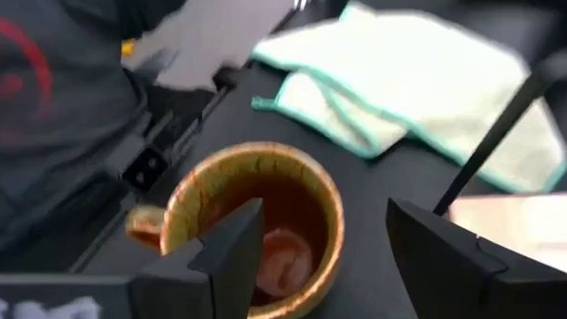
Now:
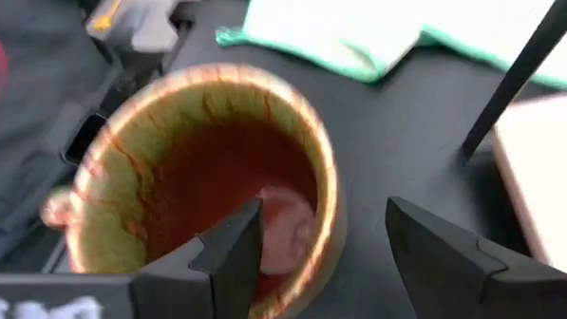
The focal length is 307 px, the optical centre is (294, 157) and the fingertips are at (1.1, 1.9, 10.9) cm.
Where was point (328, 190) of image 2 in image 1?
[338, 232]
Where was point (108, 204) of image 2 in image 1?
[182, 222]
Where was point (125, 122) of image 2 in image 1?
[204, 168]
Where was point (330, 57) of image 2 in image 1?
[339, 135]
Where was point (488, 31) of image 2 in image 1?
[455, 137]
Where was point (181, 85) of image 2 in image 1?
[246, 150]
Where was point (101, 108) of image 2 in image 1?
[153, 143]
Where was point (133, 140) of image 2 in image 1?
[205, 180]
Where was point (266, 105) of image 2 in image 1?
[301, 172]
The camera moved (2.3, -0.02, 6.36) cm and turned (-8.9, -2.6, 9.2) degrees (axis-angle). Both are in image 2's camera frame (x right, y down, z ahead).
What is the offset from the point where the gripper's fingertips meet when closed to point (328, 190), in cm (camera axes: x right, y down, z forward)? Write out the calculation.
Same point in image 1: (338, 232)
Lens distortion: small
Corrected for the turn = (338, 232) rotated by (8.9, 2.6, -9.2) degrees = (359, 175)
Shift in x = 359 - 328 = 31 px
Pixels from centre = 359 - 294 = 65 px
Depth = (focal length * move right - pixels from centre * move ahead) / shift = (307 * 2.3 - 65 * 6.36) / 31 = (706.1 - 413.4) / 31 = 292.7 / 31 = 9.4 cm
Right of the camera = (x - centre x) * depth / focal length = (328 - 294) * 9.4 / 307 = 1.0 cm
Down from the camera = (y - centre y) * depth / focal length = (190 - 157) * 9.4 / 307 = 1.0 cm
Offset = (right, down, depth) - fingertips = (1.0, 1.0, 9.4) - (1.1, 1.9, 10.9) = (-0.1, -0.9, -1.5) cm
Between the fingers? maybe
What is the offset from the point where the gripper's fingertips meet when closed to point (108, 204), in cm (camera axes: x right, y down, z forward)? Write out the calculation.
Same point in image 1: (182, 222)
Lens distortion: small
Corrected for the turn = (182, 222) rotated by (8.9, 2.6, -9.2) degrees = (208, 188)
Shift in x = 208 - 108 = 100 px
Pixels from centre = 208 - 294 = -86 px
Depth = (focal length * move right - pixels from centre * move ahead) / shift = (307 * 2.3 - (-86) * 6.36) / 100 = (706.1 - (-546.96)) / 100 = 1253.06 / 100 = 12.5 cm
Right of the camera = (x - centre x) * depth / focal length = (108 - 294) * 12.5 / 307 = -7.6 cm
Down from the camera = (y - centre y) * depth / focal length = (204 - 157) * 12.5 / 307 = 1.9 cm
Offset = (right, down, depth) - fingertips = (-7.6, 1.9, 12.5) - (1.1, 1.9, 10.9) = (-8.7, 0.0, 1.6) cm
Between the fingers? no
